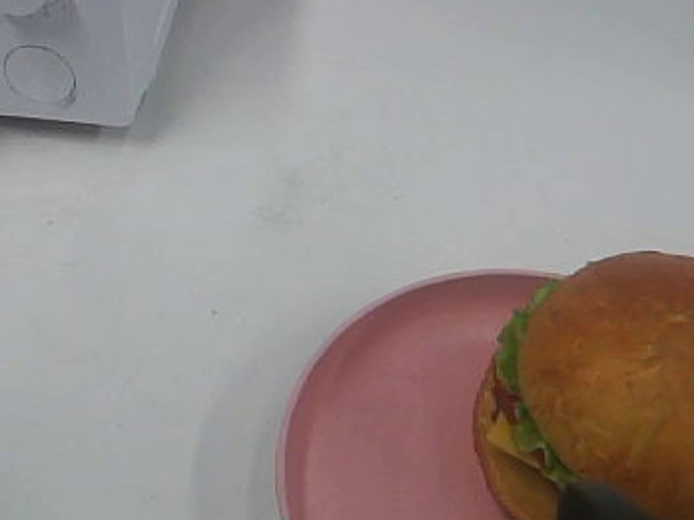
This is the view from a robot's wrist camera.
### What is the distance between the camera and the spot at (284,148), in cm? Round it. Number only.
54

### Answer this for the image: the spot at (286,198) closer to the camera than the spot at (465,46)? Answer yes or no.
Yes.

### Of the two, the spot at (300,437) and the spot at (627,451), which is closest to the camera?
spot at (627,451)

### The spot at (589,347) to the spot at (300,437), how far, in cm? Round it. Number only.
12

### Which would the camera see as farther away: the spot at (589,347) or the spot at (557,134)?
spot at (557,134)

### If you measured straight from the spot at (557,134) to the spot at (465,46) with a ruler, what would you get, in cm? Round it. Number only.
9

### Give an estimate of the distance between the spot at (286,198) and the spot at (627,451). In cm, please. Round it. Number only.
24

